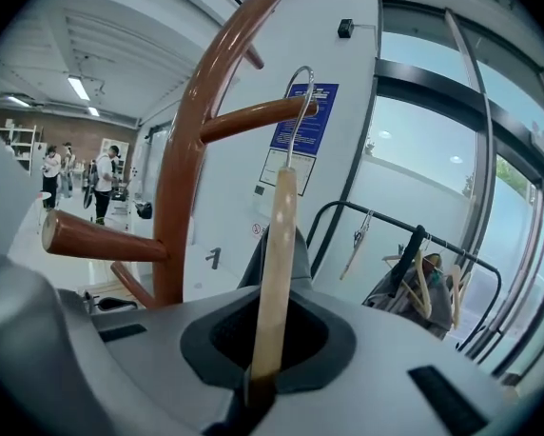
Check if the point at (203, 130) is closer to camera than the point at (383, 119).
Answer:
yes
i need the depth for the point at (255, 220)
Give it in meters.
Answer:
approx. 0.918 meters
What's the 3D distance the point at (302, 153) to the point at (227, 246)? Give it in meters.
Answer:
approx. 0.820 meters
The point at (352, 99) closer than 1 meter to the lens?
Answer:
yes
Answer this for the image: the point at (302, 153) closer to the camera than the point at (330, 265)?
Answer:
yes
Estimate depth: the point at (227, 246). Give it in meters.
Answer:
approx. 1.056 meters
